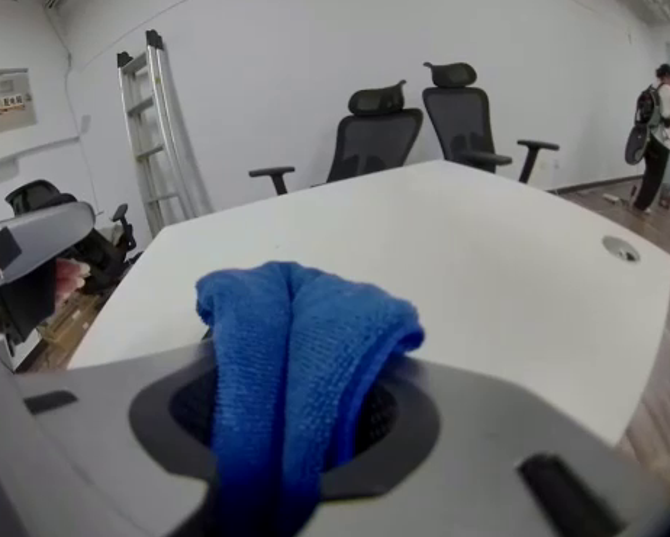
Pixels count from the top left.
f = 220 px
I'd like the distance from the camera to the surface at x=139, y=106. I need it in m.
0.893 m.
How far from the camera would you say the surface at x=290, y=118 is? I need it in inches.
52.2 in.
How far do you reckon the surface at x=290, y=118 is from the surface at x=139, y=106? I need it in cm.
120.0 cm.
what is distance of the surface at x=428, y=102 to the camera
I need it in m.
0.895 m.
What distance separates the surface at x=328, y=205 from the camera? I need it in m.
0.419 m.
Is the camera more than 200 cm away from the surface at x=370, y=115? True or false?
False.
